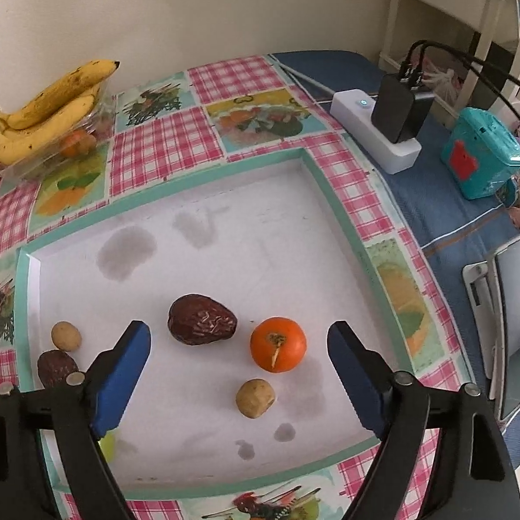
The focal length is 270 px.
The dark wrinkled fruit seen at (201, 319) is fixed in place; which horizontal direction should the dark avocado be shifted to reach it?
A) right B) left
A)
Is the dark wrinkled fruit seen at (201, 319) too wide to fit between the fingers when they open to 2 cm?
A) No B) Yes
B)
